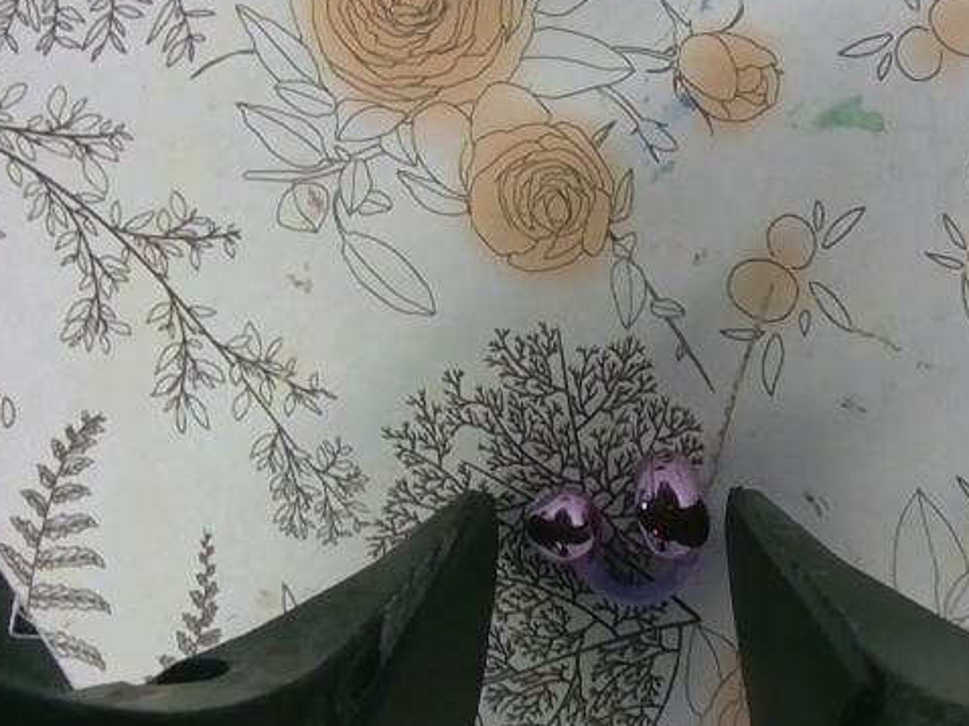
length estimate for the glossy purple earbud near (667, 483) - 2 cm
the glossy purple earbud near (667, 483) depth (from camera) - 14 cm
the glossy purple earbud near (667, 483) width estimate - 1 cm
